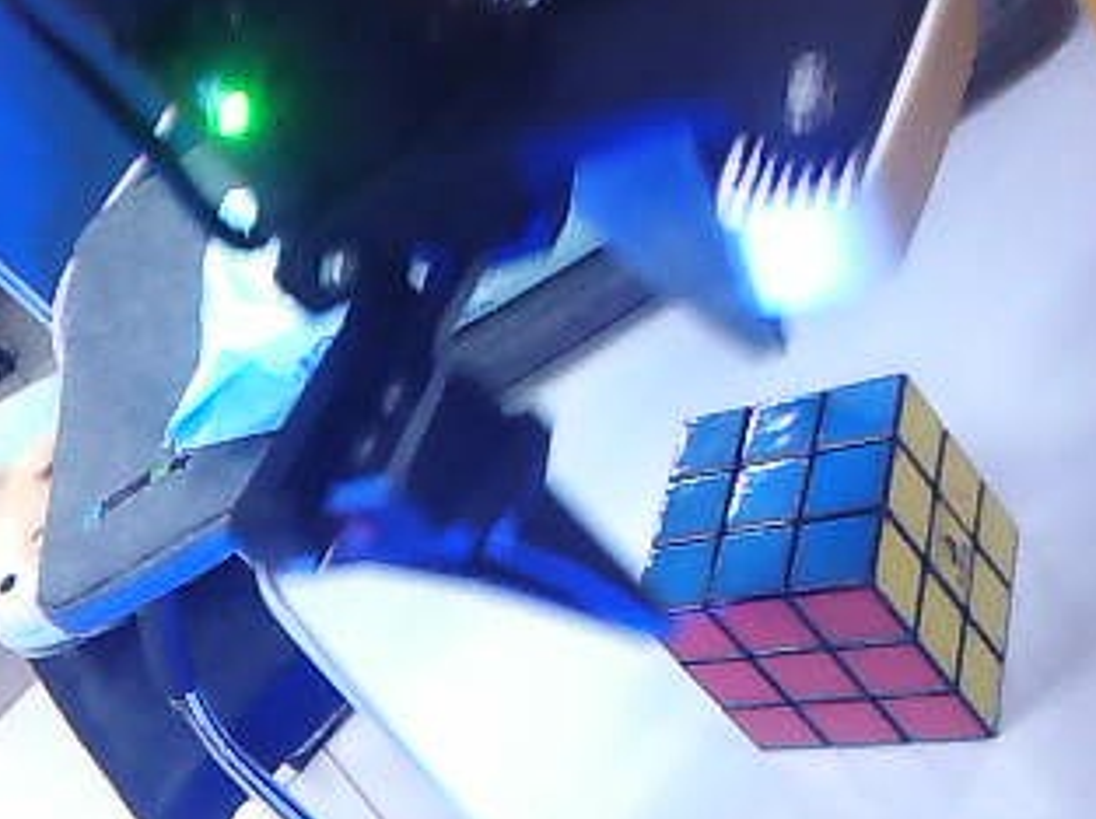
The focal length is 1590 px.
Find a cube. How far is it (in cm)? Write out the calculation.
Position in the image: (835, 551)
Endpoints: (825, 392), (838, 742)
Apparent size = √((838 − 825)² + (742 − 392)²) = 350 px
Real size ≈ 7.8 cm
Distance from the camera = focal length × real size ÷ apparent size = 1590 × 7.8 ÷ 350 = 35.4 cm
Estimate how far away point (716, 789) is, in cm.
37.8
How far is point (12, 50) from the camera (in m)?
0.801
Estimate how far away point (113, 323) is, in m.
0.705
